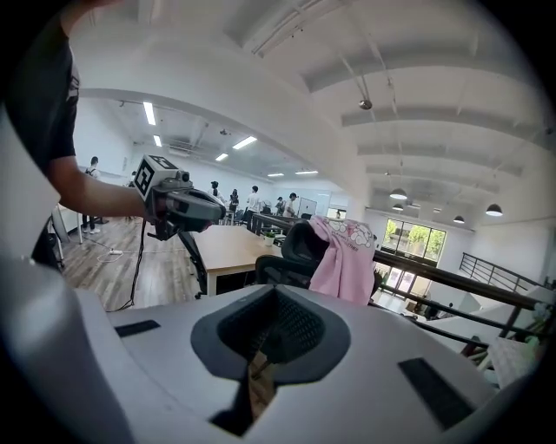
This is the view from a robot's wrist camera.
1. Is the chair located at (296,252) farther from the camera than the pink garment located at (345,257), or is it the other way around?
The more distant is the chair.
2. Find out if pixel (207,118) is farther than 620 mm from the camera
yes
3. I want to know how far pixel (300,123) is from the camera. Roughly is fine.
86 in.
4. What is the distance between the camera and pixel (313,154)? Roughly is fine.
Approximately 103 in.
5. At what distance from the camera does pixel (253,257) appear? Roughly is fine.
Looks like 42 in.
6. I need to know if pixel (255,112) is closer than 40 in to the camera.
no
